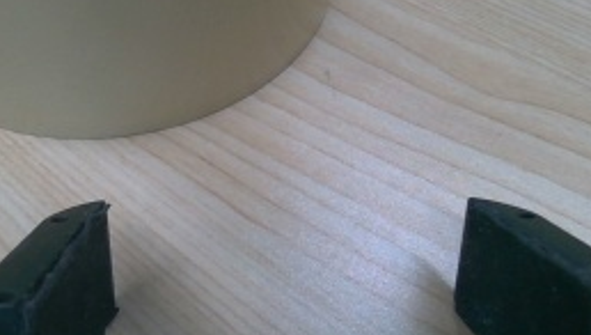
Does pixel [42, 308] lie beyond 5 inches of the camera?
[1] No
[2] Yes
[1]
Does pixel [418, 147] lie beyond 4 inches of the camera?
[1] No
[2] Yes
[2]
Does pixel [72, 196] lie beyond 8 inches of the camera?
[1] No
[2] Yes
[1]
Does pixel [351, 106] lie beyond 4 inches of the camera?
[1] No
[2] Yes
[2]
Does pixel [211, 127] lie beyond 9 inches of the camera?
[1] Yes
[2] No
[2]
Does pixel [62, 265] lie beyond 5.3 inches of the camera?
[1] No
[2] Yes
[1]
